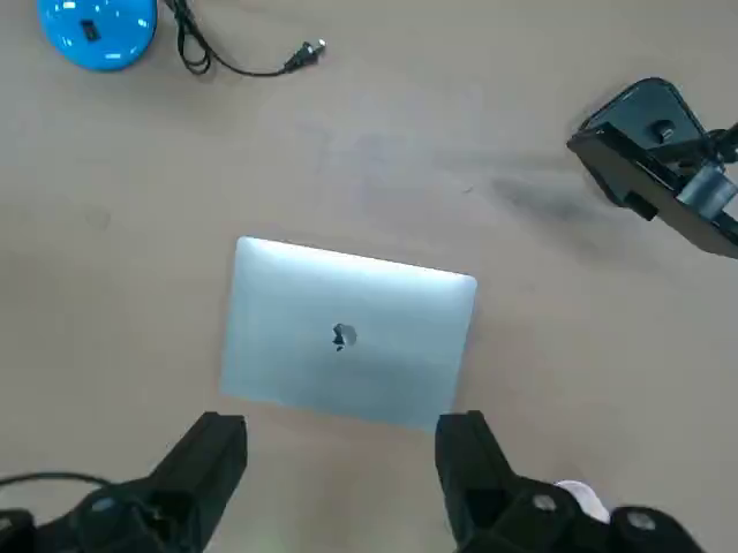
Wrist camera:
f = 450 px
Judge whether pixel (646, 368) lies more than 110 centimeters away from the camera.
nope

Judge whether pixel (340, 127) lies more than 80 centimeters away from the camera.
nope

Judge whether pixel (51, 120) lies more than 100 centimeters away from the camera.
nope

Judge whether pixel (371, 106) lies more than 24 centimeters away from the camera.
yep

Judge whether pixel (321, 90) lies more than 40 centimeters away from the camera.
yep

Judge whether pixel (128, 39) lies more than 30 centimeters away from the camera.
yep

